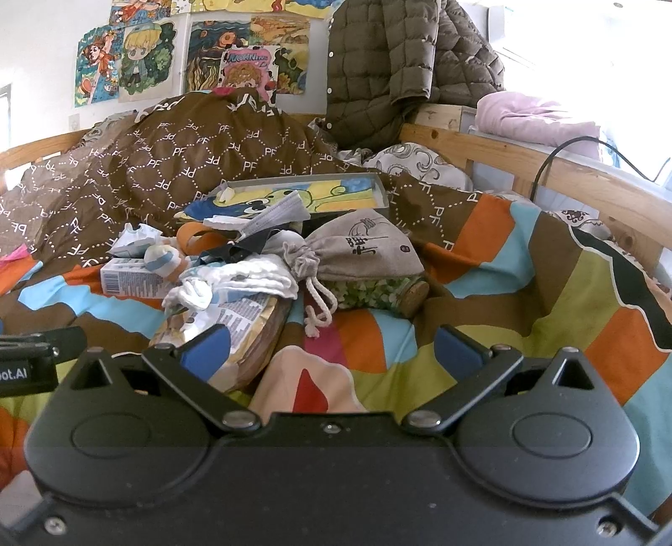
* **the spot at pixel <540, 27>-the spot at pixel <169, 48> closer to camera:** the spot at pixel <169, 48>
* **the spot at pixel <208, 395>-the spot at pixel <464, 40> closer to camera:** the spot at pixel <208, 395>
* **the spot at pixel <106, 300>-the spot at pixel <312, 40> closer to camera:** the spot at pixel <106, 300>
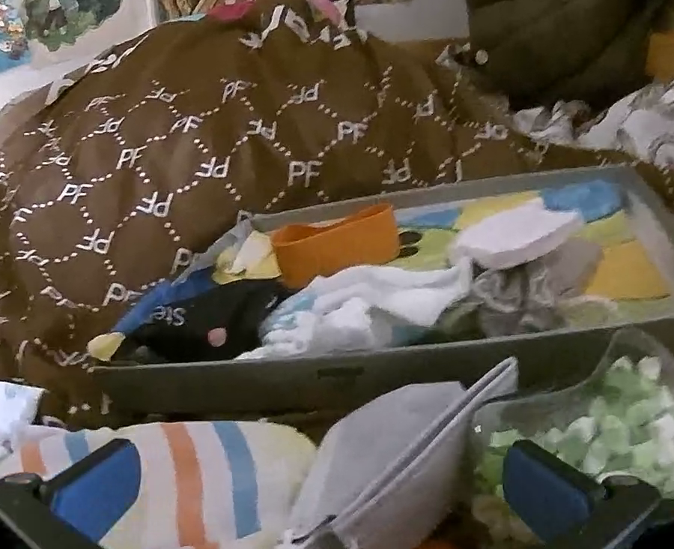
* **the spot at pixel <559, 208>-the spot at pixel <304, 436> closer to camera:** the spot at pixel <304, 436>
* **the spot at pixel <237, 220>-the spot at pixel <3, 280> closer to camera:** the spot at pixel <3, 280>
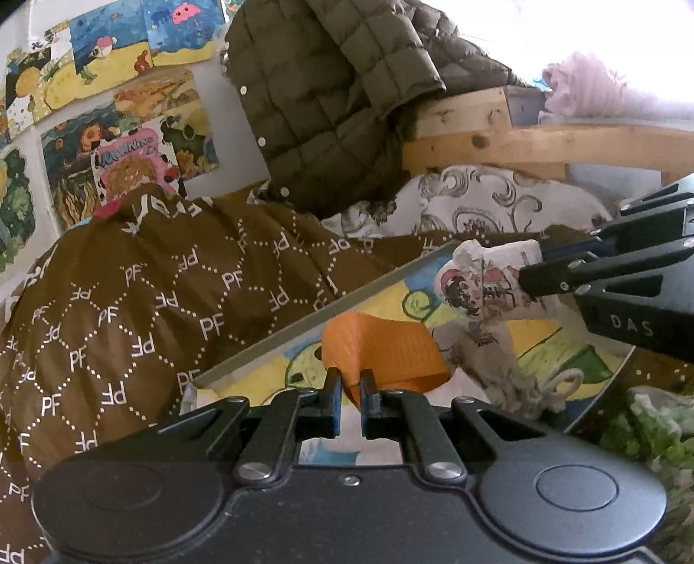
* **the spot at pixel <489, 330>-the spot at pixel <263, 373> closer to camera:** the spot at pixel <489, 330>
* **the spot at pixel <181, 299>-the spot at pixel <211, 86> closer to camera:** the spot at pixel <181, 299>
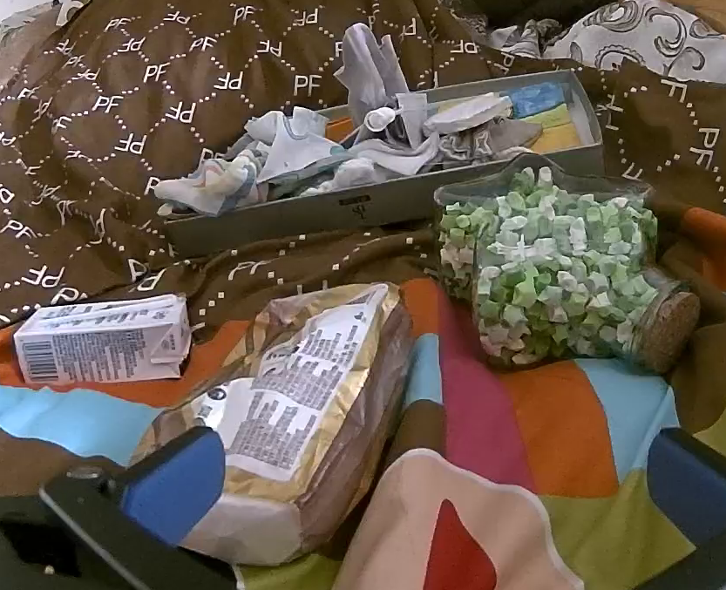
* **the spot at pixel <527, 81>-the spot at pixel <249, 262> closer to camera:** the spot at pixel <249, 262>
* **the spot at pixel <533, 182>-the spot at pixel <279, 221> closer to camera:** the spot at pixel <533, 182>
